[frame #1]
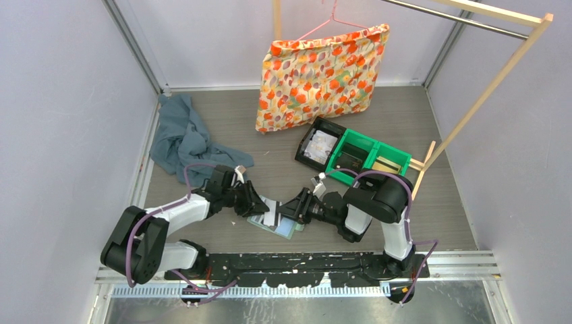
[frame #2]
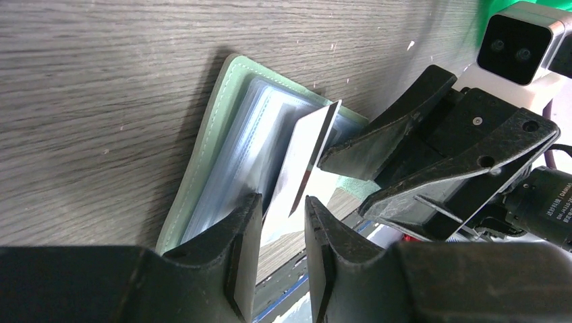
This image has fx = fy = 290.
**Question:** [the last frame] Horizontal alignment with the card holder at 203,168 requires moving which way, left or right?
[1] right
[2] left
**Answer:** 2

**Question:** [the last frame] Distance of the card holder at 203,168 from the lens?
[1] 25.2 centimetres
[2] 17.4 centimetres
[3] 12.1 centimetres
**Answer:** 3

